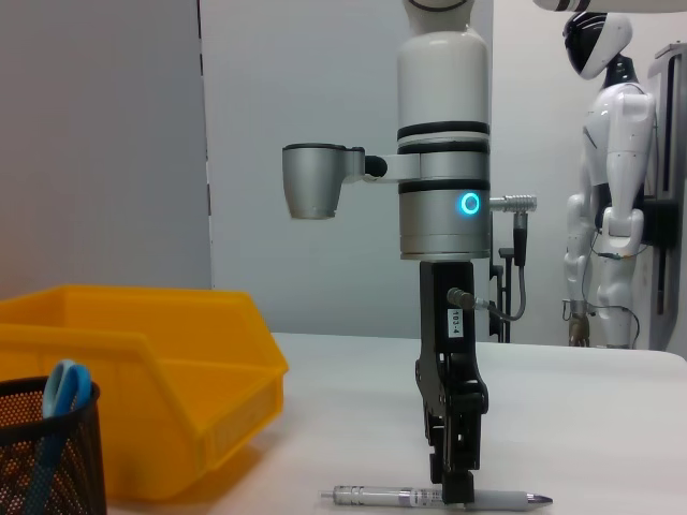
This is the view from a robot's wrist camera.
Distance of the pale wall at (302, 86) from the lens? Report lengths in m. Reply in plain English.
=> 0.893 meters.
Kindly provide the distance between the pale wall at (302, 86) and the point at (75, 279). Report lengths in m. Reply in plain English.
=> I get 0.411 meters.
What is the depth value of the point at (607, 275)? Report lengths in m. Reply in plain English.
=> Roughly 1.779 meters.
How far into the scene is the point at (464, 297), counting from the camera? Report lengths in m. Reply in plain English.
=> Around 0.383 meters.
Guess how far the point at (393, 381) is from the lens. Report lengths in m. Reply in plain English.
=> 0.678 meters or so.
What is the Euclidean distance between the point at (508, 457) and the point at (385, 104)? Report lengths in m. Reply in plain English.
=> I'd say 0.537 meters.
